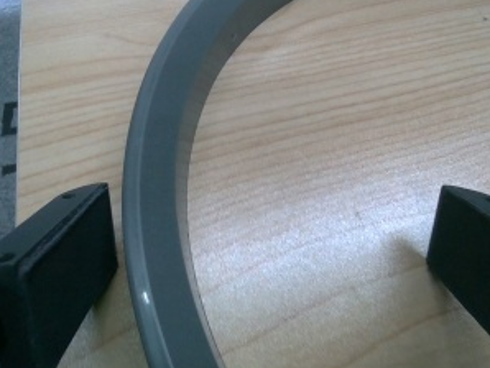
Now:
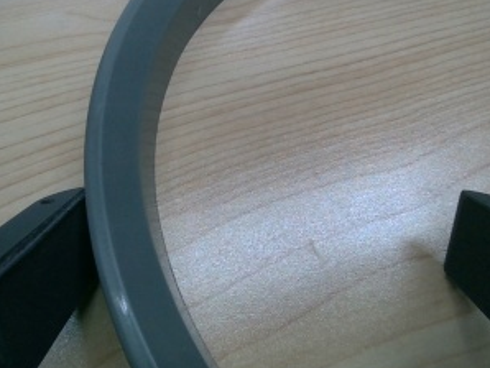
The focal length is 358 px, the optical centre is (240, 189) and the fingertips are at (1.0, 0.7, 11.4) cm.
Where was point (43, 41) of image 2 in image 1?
[80, 63]
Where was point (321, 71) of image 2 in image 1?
[361, 103]
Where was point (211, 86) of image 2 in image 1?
[247, 115]
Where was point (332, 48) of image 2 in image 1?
[372, 80]
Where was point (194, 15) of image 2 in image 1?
[229, 42]
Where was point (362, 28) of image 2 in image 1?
[403, 60]
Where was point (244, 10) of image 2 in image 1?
[280, 38]
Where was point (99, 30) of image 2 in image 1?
[136, 53]
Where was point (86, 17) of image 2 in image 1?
[123, 40]
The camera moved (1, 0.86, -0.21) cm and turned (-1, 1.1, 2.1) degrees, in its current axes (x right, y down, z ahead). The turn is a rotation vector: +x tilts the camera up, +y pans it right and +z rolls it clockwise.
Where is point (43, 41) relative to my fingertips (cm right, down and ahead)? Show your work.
In image 1: (80, 63)
Lens distortion: small
With the camera's turn undone = (80, 63) rotated by (1, -1.1, -2.1) degrees = (66, 61)
Shift in x = 66 - 43 = 23 px
Pixels from centre = 66 - 240 = -174 px
Depth = (focal length * move right - pixels from centre * move ahead) / shift = (358 * 1 - (-174) * (-0.21)) / 23 = (358 - 36.54) / 23 = 321.46 / 23 = 14.0 cm
Right of the camera = (x - centre x) * depth / focal length = (43 - 240) * 14.0 / 358 = -7.7 cm
Down from the camera = (y - centre y) * depth / focal length = (41 - 189) * 14.0 / 358 = -5.8 cm
Offset = (right, down, depth) - fingertips = (-7.7, -5.8, 14.0) - (1.0, 0.7, 11.4) = (-8.7, -6.5, 2.6) cm
Would closing now pinch that exact spot? no
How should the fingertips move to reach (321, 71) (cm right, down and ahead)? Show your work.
In image 1: (361, 103)
Lens distortion: small
With the camera's turn undone = (361, 103) rotated by (1, -1.1, -2.1) degrees = (351, 93)
Shift in x = 351 - 321 = 30 px
Pixels from centre = 351 - 240 = 111 px
Depth = (focal length * move right - pixels from centre * move ahead) / shift = (358 * 1 - 111 * (-0.21)) / 30 = (358 - (-23.31)) / 30 = 381.31 / 30 = 12.7 cm
Right of the camera = (x - centre x) * depth / focal length = (321 - 240) * 12.7 / 358 = 2.9 cm
Down from the camera = (y - centre y) * depth / focal length = (71 - 189) * 12.7 / 358 = -4.2 cm
Offset = (right, down, depth) - fingertips = (2.9, -4.2, 12.7) - (1.0, 0.7, 11.4) = (1.9, -4.9, 1.3) cm
Would closing now pinch that exact spot? no
